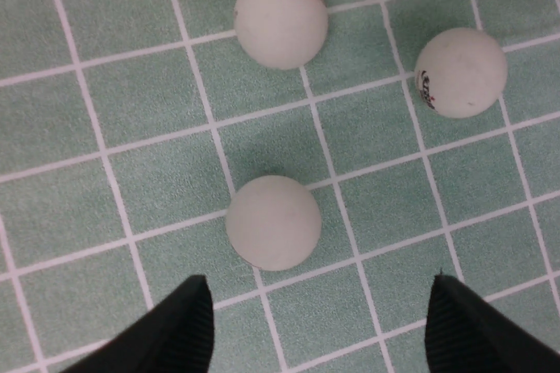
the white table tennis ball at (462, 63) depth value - 201mm.
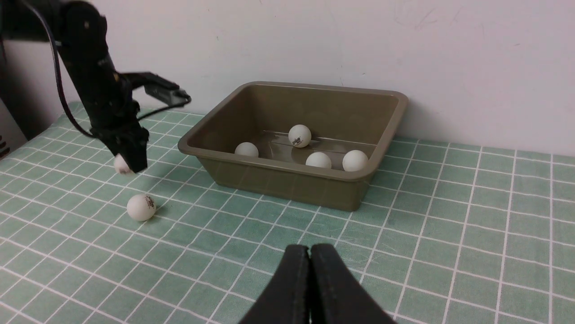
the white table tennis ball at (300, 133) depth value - 704mm.
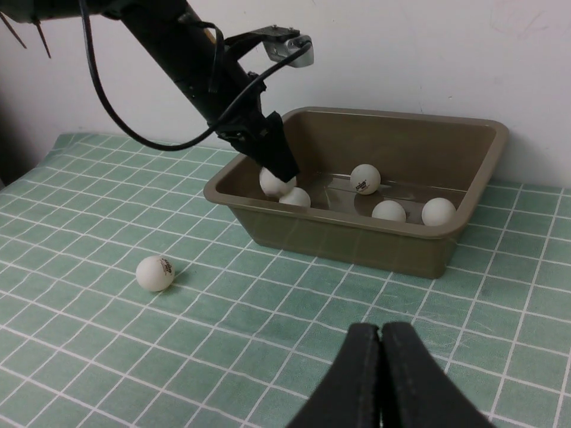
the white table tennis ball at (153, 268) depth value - 610mm.
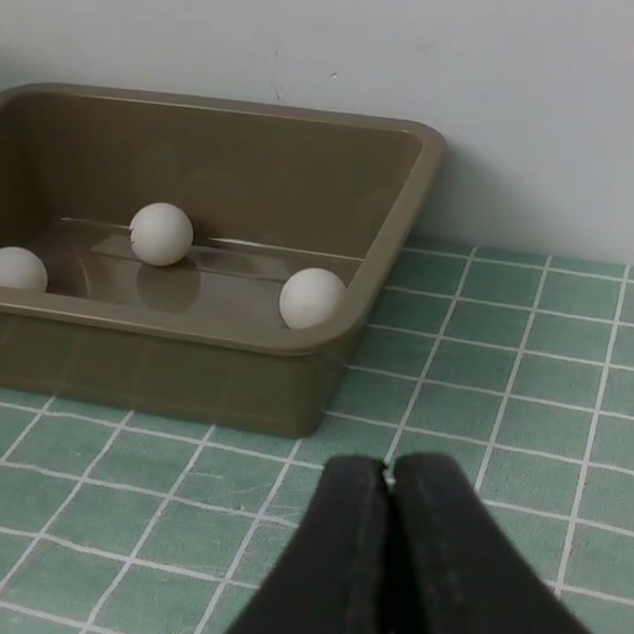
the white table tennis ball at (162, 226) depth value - 711mm.
